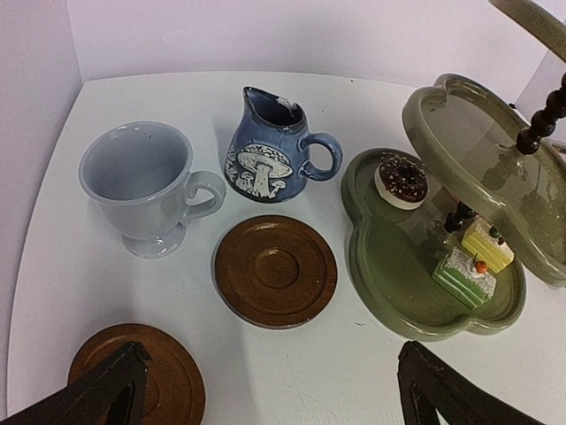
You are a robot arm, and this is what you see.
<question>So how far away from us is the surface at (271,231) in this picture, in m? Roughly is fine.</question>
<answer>Its depth is about 0.29 m.</answer>
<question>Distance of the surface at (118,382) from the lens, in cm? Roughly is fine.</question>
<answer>It's about 7 cm away.</answer>
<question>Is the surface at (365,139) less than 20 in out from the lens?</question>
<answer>yes</answer>
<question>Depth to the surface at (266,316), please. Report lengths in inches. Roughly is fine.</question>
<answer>It's about 9 in away.</answer>
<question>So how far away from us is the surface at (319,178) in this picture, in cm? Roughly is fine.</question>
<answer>That's 30 cm.</answer>
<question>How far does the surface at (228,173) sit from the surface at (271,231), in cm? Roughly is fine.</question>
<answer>Just about 8 cm.</answer>
